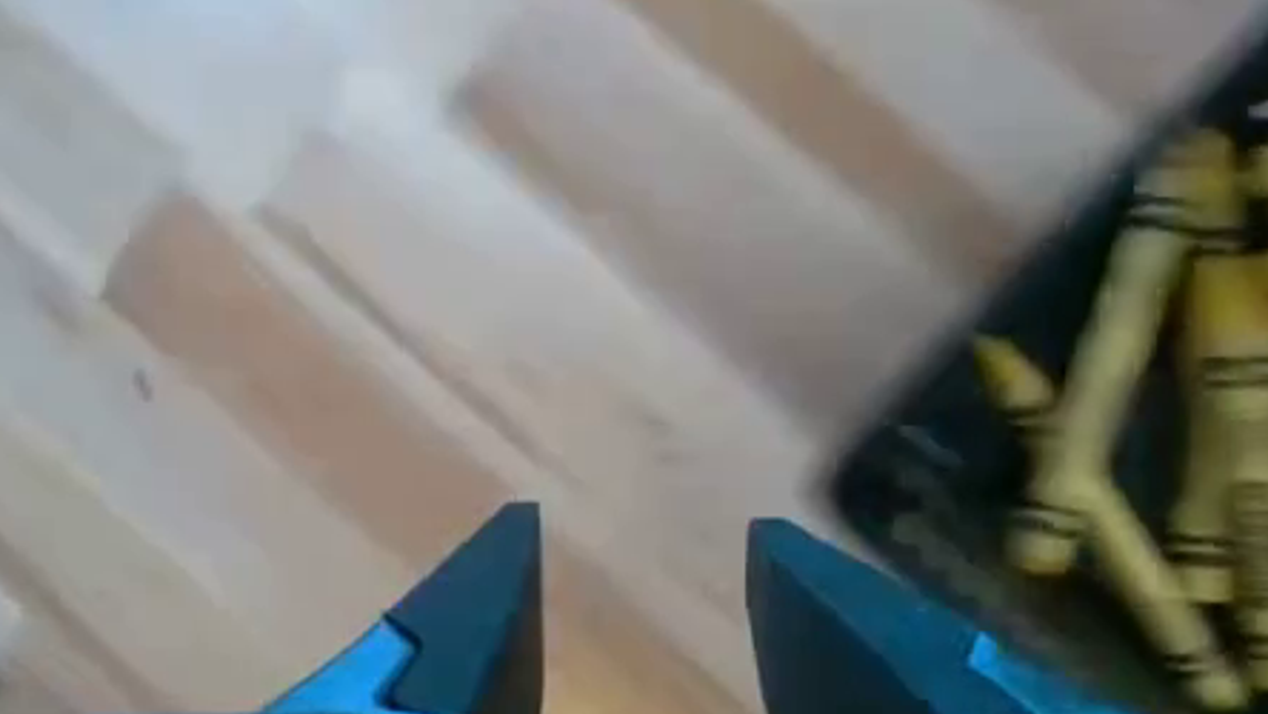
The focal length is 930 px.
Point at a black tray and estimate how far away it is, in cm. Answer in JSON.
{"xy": [935, 466], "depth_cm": 17.8}
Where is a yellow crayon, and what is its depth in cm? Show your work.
Location: (1195, 175)
Edges: (1014, 562), (1224, 136)
Size in the image = √((1224 - 1014)² + (562 - 136)²) = 475 px
Physical size ≈ 8.7 cm
Depth = focal length · physical size / size in the image = 930 · 8.7 / 475 = 17.0 cm
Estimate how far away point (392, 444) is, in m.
0.224
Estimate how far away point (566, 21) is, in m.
0.197
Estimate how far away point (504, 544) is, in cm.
9.4
